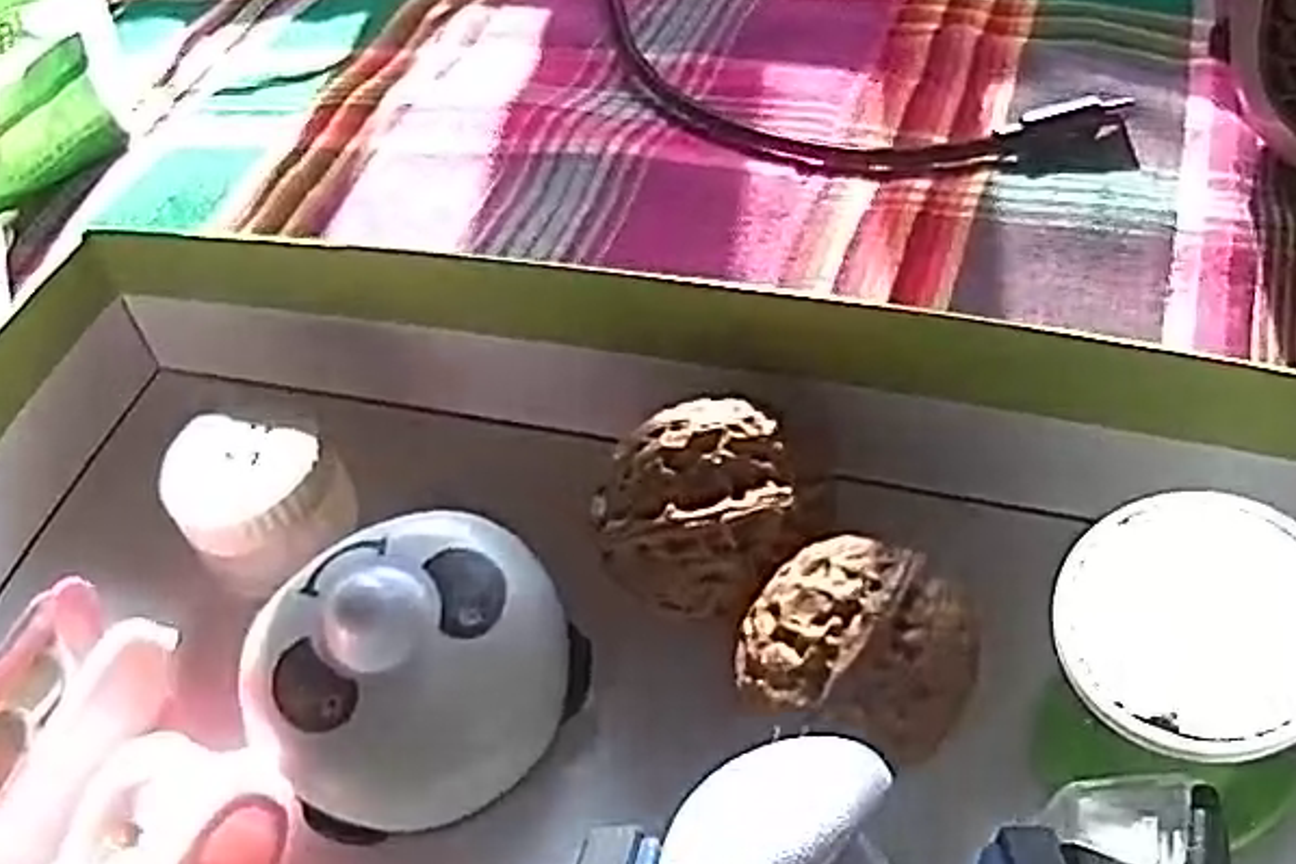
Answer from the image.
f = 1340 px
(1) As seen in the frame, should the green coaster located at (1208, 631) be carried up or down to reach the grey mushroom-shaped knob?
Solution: down
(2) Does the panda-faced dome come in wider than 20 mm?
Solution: yep
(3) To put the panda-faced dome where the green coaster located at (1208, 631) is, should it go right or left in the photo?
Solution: right
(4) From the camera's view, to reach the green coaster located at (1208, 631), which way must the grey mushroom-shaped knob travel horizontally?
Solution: right
